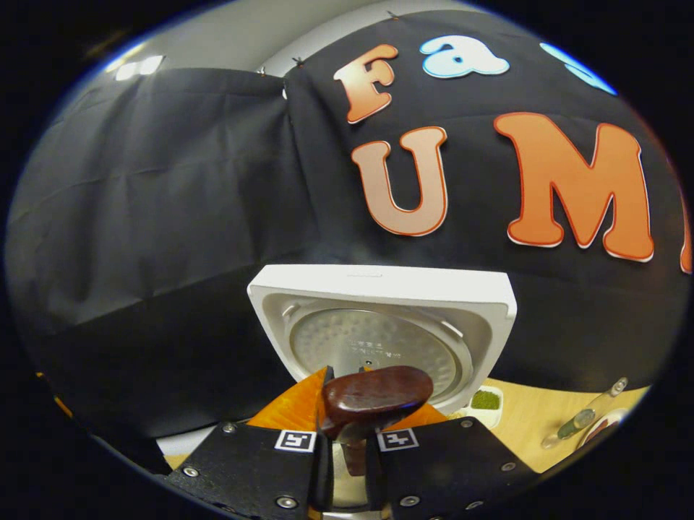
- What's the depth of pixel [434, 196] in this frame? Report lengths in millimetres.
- Roughly 507 mm from the viewpoint.
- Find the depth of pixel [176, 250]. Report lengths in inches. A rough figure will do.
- Estimated at 25 in.
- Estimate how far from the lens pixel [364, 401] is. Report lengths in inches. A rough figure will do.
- That's 3 in.
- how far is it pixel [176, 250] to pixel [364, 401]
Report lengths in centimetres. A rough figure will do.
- 81 cm
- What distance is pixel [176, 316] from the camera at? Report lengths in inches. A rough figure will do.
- Estimated at 24 in.
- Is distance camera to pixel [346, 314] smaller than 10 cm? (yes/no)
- No.
